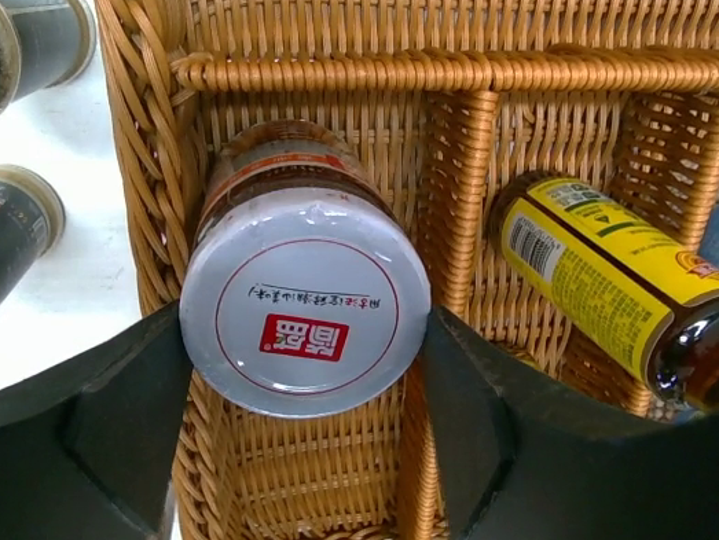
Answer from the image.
1. Which would the camera see as farther away: the spot at (179,210) or the spot at (233,194)?
The spot at (179,210) is the farther one.
2. Tell me the distance between the camera and the spot at (128,356).
Maybe 0.103 meters.
3. the spot at (648,65) or the spot at (239,340) nearer to camera
It's the spot at (239,340).
4. How far is the spot at (65,400) to the spot at (128,356)?
Roughly 0.024 meters.
5. How far does the spot at (233,194) sit from the spot at (239,340)?
roughly 0.036 meters
